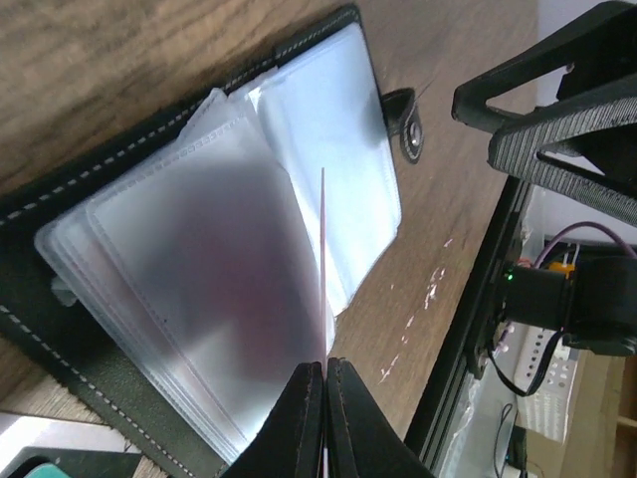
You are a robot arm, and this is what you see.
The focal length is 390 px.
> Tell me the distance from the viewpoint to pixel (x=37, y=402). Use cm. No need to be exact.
Somewhere near 9cm.
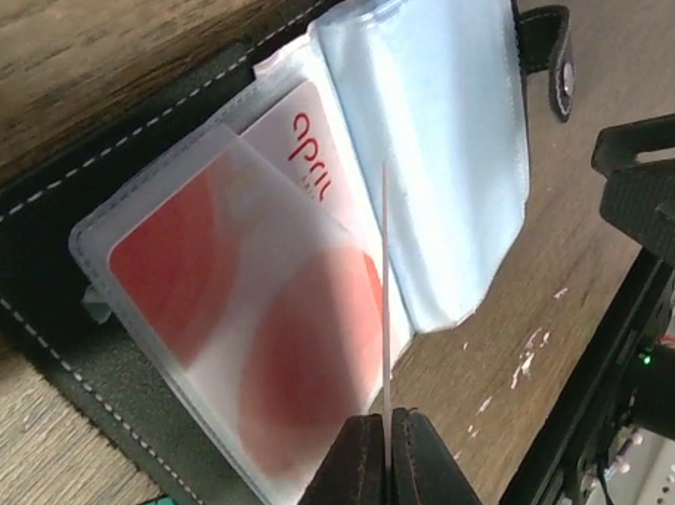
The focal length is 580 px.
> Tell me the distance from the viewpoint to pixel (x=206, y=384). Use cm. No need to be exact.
Somewhere near 11cm.
